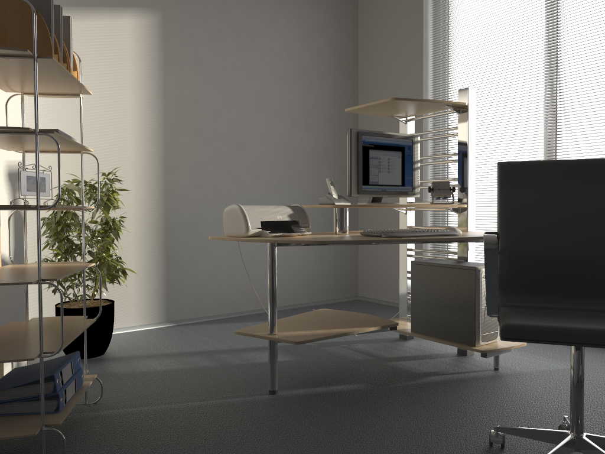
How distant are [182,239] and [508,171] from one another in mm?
2632

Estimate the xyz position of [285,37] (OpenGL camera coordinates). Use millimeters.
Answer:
(-145, 1634, -4521)

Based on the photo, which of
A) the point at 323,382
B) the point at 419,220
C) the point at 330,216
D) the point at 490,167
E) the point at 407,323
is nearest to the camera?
the point at 323,382

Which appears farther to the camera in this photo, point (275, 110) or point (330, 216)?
point (330, 216)

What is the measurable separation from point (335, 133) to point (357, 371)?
2647 millimetres

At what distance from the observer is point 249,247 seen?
4353 mm

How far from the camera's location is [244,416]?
7.18ft

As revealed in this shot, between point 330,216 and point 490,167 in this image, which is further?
point 330,216

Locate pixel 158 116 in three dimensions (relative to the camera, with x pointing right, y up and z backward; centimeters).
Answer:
(-107, 81, -386)

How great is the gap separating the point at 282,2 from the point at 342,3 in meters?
0.69

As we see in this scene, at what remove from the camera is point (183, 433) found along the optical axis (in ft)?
6.64

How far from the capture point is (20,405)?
74.1 inches

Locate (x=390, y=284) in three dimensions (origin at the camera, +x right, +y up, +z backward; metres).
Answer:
(0.79, -0.52, -4.75)

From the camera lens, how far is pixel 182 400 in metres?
2.38

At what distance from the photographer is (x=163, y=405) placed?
7.61 ft

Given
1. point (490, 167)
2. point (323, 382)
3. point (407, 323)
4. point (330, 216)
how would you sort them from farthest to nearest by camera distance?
point (330, 216)
point (490, 167)
point (407, 323)
point (323, 382)

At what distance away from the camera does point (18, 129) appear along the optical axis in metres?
1.67

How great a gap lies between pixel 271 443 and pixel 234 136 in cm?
281

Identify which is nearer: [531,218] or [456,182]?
[531,218]

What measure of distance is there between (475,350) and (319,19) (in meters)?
3.31

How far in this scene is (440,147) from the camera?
14.6 ft

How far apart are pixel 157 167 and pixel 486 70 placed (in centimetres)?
260

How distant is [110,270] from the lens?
3174 mm
